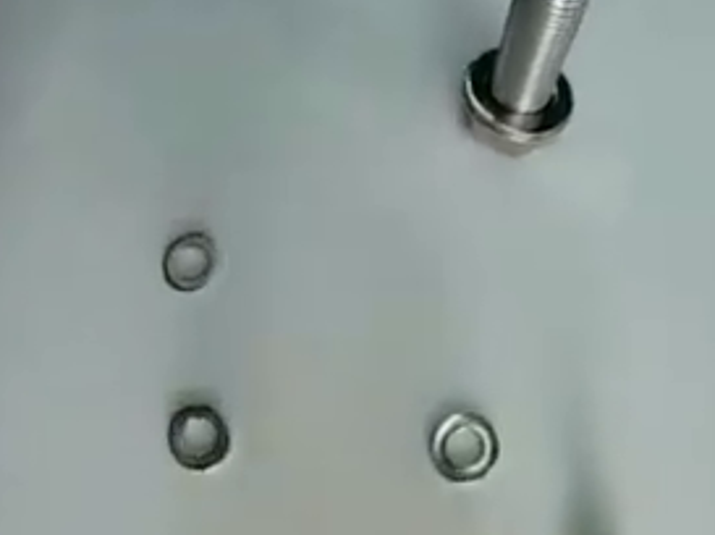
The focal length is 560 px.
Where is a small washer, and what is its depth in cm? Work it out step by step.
Position in the image: (464, 439)
Opposite edges: (430, 447), (498, 447)
Size in pixels = 498 - 430 = 68 px
True size ~ 1.9 cm
Depth = focal length * true size / size in pixels = 560 * 1.9 / 68 = 15.6 cm
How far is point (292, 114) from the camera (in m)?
0.17
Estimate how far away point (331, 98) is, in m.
0.18
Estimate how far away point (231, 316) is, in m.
0.16
